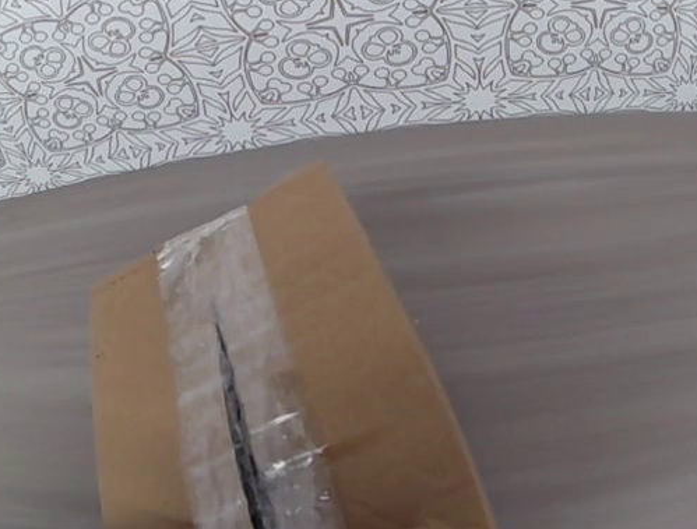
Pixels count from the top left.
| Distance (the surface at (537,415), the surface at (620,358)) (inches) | 3.0 |
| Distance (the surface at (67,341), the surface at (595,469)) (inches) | 16.5 |
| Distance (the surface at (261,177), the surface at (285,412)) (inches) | 14.5 |
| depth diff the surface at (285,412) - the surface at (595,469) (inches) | -5.4 |
